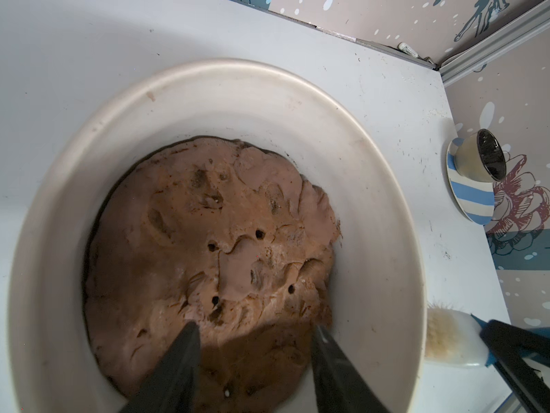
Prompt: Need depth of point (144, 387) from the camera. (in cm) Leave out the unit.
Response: 6.2

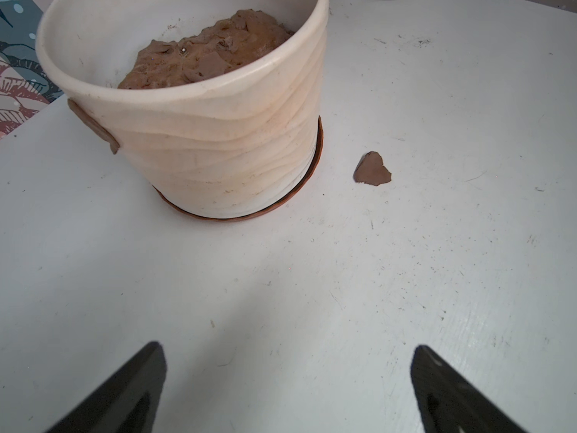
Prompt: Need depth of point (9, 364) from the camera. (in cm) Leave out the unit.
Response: 25.1

